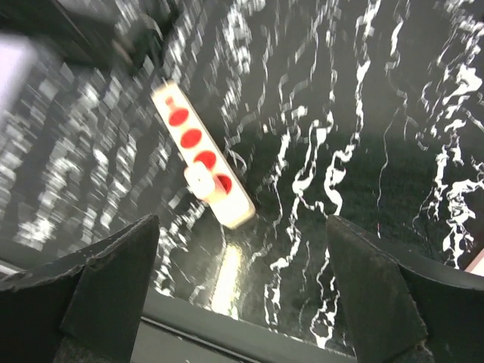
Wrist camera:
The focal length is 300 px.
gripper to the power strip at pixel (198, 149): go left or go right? Left, that's it.
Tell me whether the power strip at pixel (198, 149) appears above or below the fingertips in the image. In the image, the power strip at pixel (198, 149) is above the fingertips.
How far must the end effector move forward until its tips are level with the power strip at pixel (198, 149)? About 0.224 meters, forward only.
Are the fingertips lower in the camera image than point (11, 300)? No.
